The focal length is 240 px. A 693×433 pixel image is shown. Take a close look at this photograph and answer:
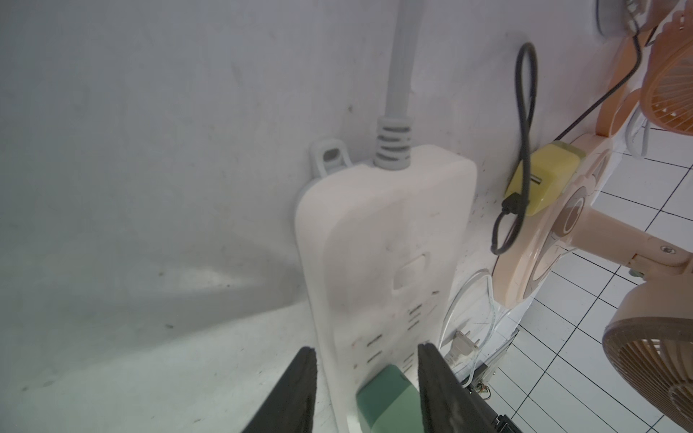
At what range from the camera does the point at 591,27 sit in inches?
6.27

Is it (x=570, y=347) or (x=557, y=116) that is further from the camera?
(x=570, y=347)

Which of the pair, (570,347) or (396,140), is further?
(570,347)

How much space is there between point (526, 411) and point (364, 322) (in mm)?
891

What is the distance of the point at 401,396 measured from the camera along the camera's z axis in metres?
0.124

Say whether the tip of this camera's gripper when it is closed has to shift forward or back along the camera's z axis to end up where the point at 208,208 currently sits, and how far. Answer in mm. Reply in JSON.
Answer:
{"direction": "back", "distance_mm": 26}

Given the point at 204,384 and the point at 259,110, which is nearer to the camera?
the point at 259,110

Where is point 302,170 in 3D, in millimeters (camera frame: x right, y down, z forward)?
(-17, -14, 81)

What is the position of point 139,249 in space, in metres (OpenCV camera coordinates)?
(-0.057, 0.008, 0.064)

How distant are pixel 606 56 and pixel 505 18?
173mm

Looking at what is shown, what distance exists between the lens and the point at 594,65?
7.48 inches

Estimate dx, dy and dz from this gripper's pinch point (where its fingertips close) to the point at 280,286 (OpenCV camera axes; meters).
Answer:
(-0.030, -0.023, 0.006)

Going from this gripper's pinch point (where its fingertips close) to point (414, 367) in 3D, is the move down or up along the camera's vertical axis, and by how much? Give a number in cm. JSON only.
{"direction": "down", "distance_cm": 4.6}

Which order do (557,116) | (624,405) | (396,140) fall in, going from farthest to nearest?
(624,405), (557,116), (396,140)

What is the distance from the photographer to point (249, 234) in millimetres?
81

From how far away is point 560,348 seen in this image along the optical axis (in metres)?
0.610

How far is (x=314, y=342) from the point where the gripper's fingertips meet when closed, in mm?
48

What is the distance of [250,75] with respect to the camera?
0.061 meters

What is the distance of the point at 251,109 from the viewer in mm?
64

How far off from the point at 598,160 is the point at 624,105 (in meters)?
0.052

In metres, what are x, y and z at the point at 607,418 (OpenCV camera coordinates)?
(0.581, 0.432, 0.550)

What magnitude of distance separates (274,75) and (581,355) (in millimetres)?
839

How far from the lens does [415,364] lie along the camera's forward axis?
164 millimetres

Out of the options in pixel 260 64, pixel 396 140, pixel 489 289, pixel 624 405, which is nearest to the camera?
pixel 260 64

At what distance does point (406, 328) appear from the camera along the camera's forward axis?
5.21 inches

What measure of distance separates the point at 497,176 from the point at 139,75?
0.198 metres

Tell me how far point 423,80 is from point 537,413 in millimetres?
930
